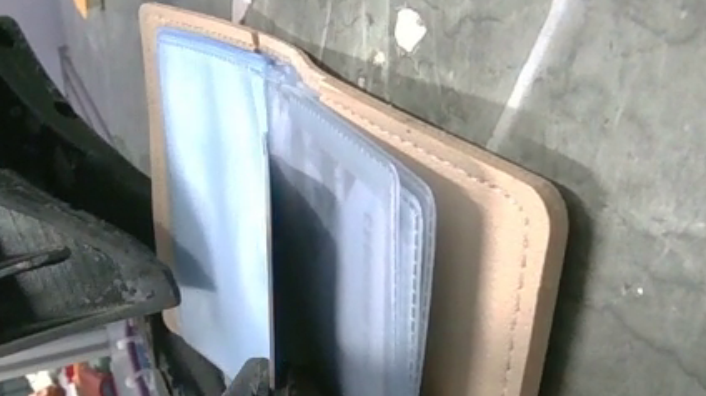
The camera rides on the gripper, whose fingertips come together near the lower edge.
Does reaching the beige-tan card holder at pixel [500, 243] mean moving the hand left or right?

right

